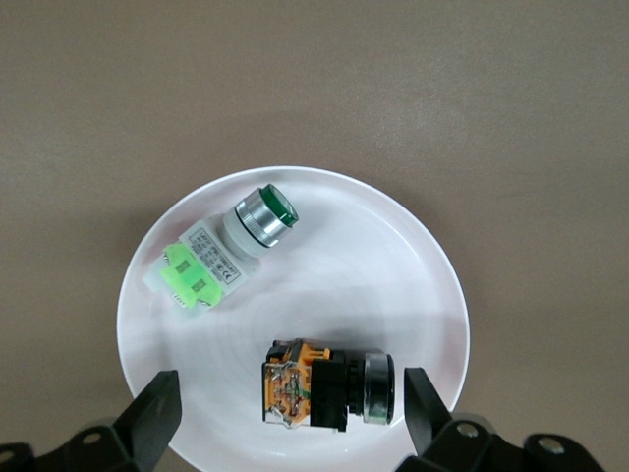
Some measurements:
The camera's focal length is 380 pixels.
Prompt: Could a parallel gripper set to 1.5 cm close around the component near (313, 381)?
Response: nope

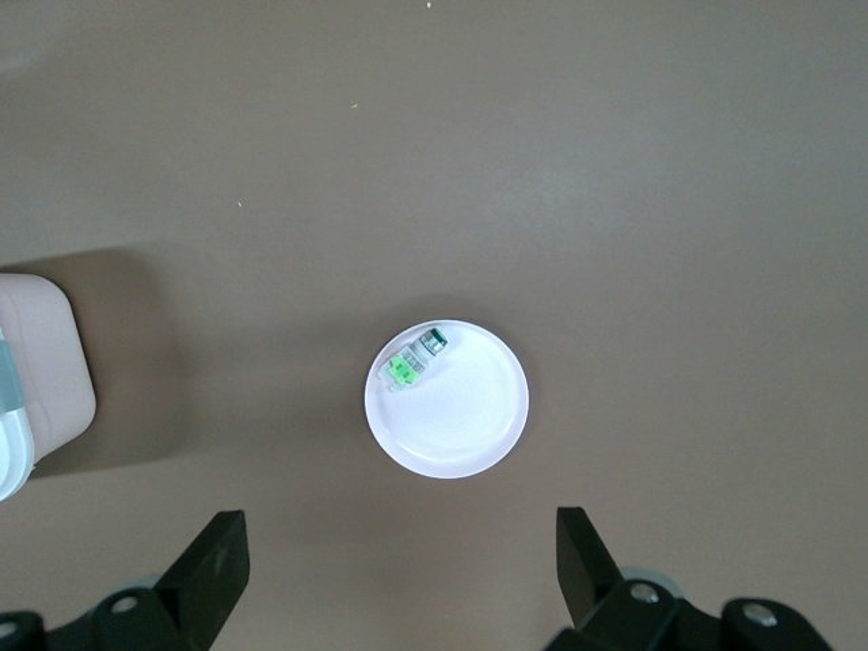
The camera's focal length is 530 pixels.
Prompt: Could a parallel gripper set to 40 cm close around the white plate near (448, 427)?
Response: yep

